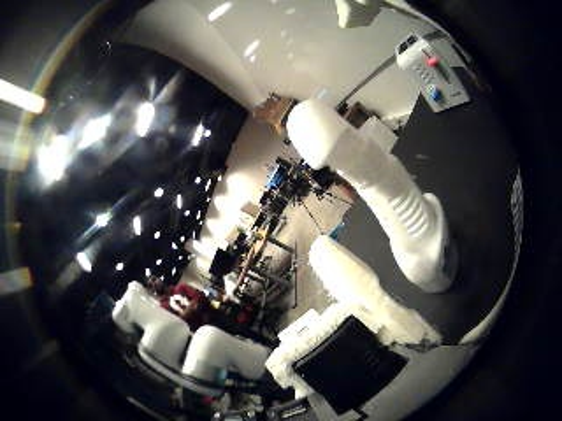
Operator: what's the gap in depth from the surface at (353, 225) to the surface at (246, 262)
(in cm) Roughly is fine. Write numbers in words.
Robot: One hundred twenty-six centimetres
Operator: what's the gap in depth from the surface at (264, 306) to the surface at (260, 153)
(in cm) Roughly is fine. Write numbers in words.
Robot: Three hundred thirty-nine centimetres
Operator: what's the gap in depth from the surface at (348, 99) to the surface at (180, 244)
(in cm) Roughly is fine. Write numbers in words.
Robot: Four hundred fifty-one centimetres
Operator: Range to the surface at (211, 121)? (in cm) Roughly is fine. Write numbers in words.
Robot: Three hundred sixty-four centimetres
Operator: What's the as-the-crow-flies distance from the surface at (180, 244) to the surface at (348, 99)? (in cm) Roughly is fine. Write numbers in words.
Robot: Seven hundred sixty-six centimetres
Operator: Can you estimate how far the surface at (264, 306) is from the surface at (246, 262)? (in cm) Roughly is fine. Write numbers in words.
Robot: One hundred nineteen centimetres
